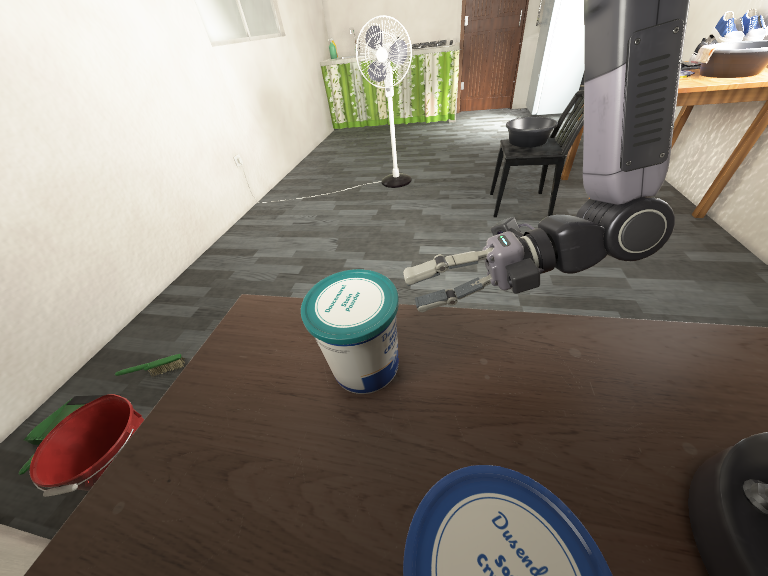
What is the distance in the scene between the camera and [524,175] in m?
2.633

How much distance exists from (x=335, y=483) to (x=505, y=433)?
19.3 cm

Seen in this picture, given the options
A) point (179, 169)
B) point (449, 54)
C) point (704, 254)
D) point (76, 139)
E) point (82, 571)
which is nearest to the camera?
point (82, 571)

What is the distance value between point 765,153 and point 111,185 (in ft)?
11.640

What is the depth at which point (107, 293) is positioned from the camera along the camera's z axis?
162.1 cm

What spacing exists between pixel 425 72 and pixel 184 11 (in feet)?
8.950

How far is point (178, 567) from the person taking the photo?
0.894ft

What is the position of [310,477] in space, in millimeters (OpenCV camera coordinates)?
(-79, 204, 316)

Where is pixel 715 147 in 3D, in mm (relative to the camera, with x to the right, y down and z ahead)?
(2120, -899, 1875)

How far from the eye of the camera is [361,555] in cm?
26.5

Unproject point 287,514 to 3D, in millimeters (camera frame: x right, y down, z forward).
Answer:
(-97, 227, 294)

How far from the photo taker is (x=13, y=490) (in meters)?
1.107

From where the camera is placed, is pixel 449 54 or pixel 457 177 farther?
pixel 449 54

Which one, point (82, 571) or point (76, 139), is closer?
point (82, 571)

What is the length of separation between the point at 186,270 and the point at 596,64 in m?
2.429

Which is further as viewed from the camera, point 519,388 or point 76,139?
point 76,139

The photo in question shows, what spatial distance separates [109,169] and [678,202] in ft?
11.773

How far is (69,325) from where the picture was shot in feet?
4.804

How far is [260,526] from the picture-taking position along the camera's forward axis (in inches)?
11.37

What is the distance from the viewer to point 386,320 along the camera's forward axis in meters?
0.300

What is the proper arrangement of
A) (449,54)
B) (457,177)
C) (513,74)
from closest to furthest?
1. (457,177)
2. (449,54)
3. (513,74)

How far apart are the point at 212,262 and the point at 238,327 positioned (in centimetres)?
192.9

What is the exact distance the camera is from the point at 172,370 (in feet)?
4.736
